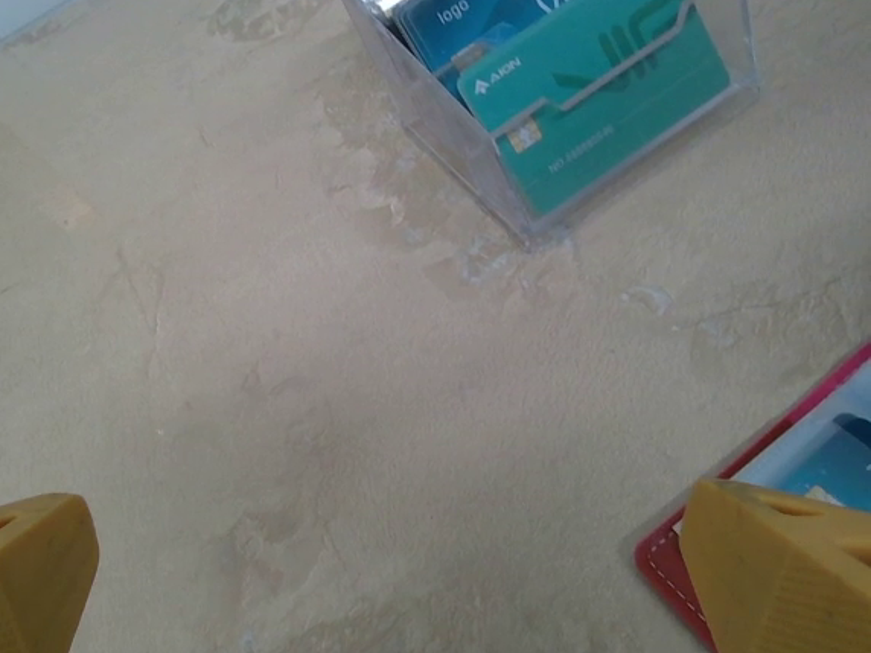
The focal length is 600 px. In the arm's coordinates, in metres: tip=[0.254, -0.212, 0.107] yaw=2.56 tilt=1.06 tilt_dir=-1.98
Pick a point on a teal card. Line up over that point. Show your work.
Teal card: at (597, 79)
Spot straight below the gripper: (478, 586)
Error right in the image: about 0.062 m
Error up in the image: about 0.153 m
Image right, in the arm's axes = (cos(yaw), sin(yaw)) = (cos(2.56), sin(2.56)) = (-0.836, 0.549)
Image up, in the arm's axes = (-sin(yaw), cos(yaw)) = (-0.549, -0.836)
Move = error right * image right + error up * image up = 0.062 * (-0.836, 0.549) + 0.153 * (-0.549, -0.836) = (-0.136, -0.094) m
Target = tip + move = (0.254, -0.212) + (-0.136, -0.094) = (0.118, -0.306) m
Length of the move = sqrt((-0.136)^2 + (-0.094)^2) = 0.165 m
Already lined up (within 0.02 m)? 0.165 >= 0.02, so no
